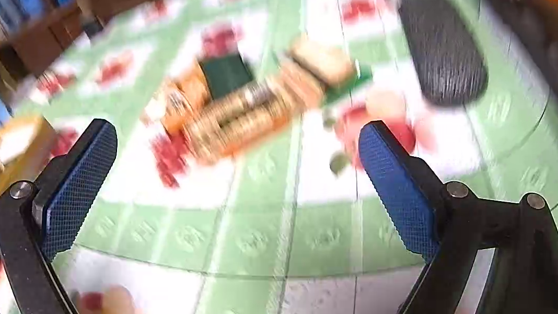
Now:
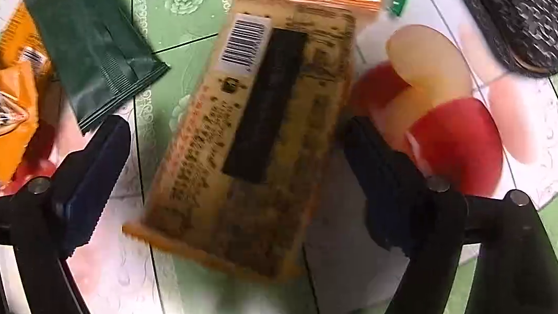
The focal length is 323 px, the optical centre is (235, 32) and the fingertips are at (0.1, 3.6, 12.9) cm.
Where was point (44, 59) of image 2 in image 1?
[206, 90]
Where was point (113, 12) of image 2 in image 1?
[245, 77]
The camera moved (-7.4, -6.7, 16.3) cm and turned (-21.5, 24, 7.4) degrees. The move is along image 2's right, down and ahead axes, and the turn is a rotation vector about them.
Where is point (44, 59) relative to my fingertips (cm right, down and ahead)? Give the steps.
Same point in image 1: (206, 90)
Lens distortion: large, but it mostly cancels out here
Corrected for the turn = (206, 90) rotated by (21.5, -24, -7.4) degrees = (54, -21)
Disparity in y = -21 - 59 = -80 px
Pixels from centre = -21 - 32 = -53 px
Depth = (focal length · move down - pixels from centre · move ahead) / disparity = (323 · (-6.7) - (-53) · 16.3) / (-80) = (-2164.1 - (-863.9)) / (-80) = -1300.2 / (-80) = 16.3 cm
Right of the camera ≈ -11.1 cm
Down from the camera ≈ 1.6 cm
From the fingertips = (right, down, depth) - fingertips = (-11.1, 1.6, 16.3) - (0.1, 3.6, 12.9) = (-11.2, -2.0, 3.4) cm
Between the fingers? no
